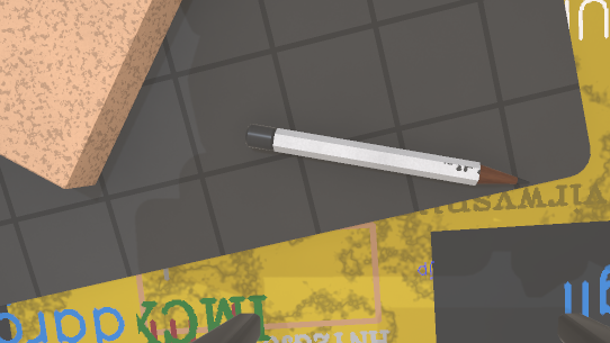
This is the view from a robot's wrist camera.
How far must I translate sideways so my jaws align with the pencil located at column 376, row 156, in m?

0.011 meters left

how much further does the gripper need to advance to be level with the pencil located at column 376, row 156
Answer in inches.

0.8 inches

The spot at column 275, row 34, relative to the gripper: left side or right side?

left

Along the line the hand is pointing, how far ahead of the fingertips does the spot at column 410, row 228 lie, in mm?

31 millimeters

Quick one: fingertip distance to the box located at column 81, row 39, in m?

0.152 meters

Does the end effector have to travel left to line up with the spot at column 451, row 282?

no

